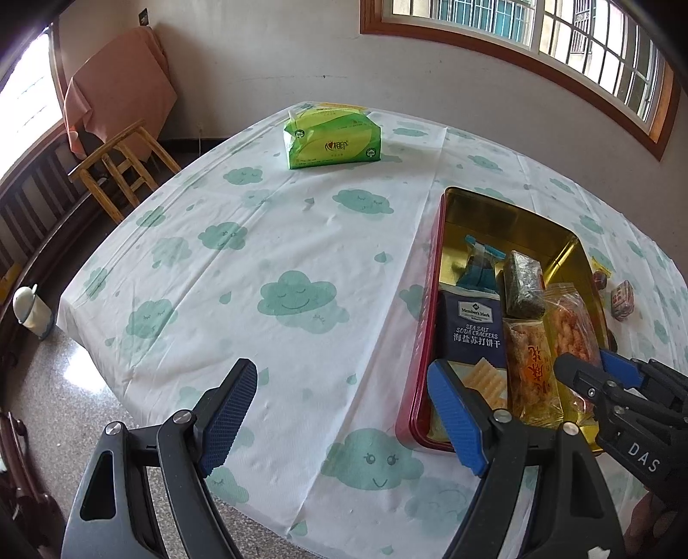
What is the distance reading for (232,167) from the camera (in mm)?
361

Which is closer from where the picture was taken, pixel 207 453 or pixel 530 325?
pixel 207 453

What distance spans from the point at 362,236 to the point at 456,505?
0.254 meters

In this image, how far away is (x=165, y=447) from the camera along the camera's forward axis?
54mm

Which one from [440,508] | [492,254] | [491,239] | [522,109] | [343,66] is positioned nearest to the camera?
[440,508]

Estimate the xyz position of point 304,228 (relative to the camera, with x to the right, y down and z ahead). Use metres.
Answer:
(-0.040, -0.068, 0.273)

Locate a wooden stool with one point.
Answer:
(125, 168)

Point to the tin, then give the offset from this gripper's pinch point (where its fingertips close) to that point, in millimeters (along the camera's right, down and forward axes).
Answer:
(508, 215), offset (179, -118, 106)

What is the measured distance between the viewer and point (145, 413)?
0.158 m

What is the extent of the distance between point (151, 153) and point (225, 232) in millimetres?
2145

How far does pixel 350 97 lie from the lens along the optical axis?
3.422 ft

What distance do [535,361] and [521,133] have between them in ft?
3.842

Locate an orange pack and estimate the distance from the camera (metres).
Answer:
(533, 370), 0.160 metres

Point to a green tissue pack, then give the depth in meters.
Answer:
[331,138], 0.318 meters

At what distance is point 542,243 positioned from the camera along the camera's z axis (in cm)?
24.2

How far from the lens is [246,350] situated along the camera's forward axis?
0.196 m

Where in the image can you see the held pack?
(572,327)

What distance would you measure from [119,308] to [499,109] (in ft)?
4.403

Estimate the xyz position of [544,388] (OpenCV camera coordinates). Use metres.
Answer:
(0.155, 0.074, 0.151)

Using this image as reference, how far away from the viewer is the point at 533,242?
0.812 feet

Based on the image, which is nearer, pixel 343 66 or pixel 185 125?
pixel 343 66

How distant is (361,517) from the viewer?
127 millimetres
